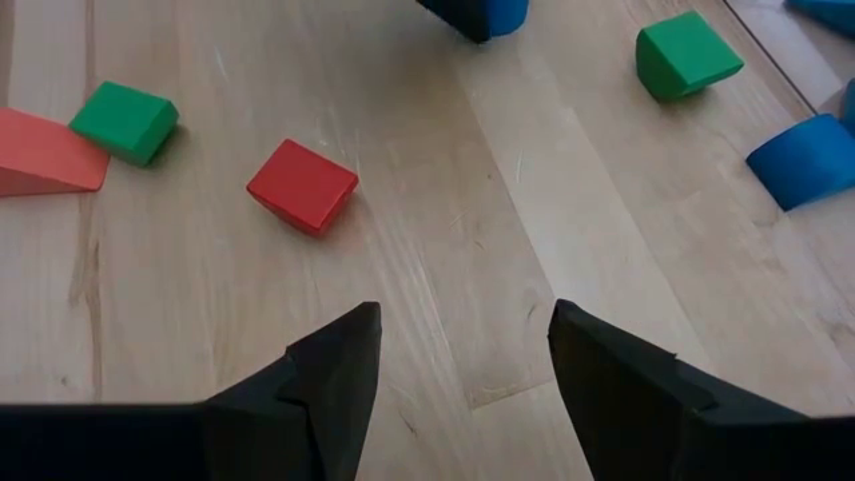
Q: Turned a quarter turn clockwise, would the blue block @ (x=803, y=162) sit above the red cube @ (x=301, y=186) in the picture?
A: no
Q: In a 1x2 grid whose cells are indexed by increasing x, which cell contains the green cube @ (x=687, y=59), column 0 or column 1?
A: column 1
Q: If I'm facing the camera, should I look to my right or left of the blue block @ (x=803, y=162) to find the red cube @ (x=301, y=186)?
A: right
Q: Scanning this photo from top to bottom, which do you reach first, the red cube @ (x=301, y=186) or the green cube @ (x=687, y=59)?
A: the green cube
